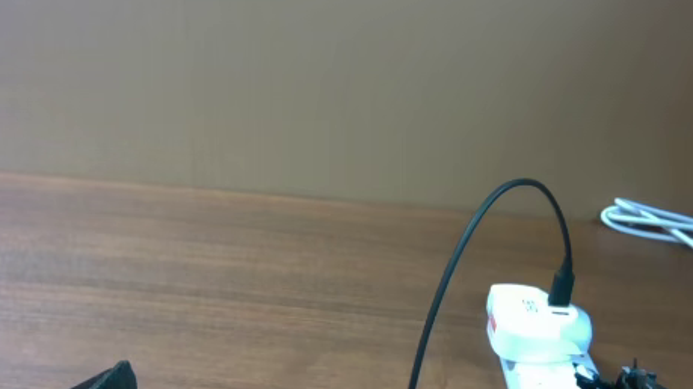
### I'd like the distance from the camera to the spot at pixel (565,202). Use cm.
62.8 cm

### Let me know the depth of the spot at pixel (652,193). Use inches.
24.2 in

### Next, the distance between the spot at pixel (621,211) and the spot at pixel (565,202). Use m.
0.071 m

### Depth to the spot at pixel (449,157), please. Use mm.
613 mm

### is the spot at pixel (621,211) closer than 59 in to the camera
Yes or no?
yes

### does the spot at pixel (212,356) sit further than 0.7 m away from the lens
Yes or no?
no

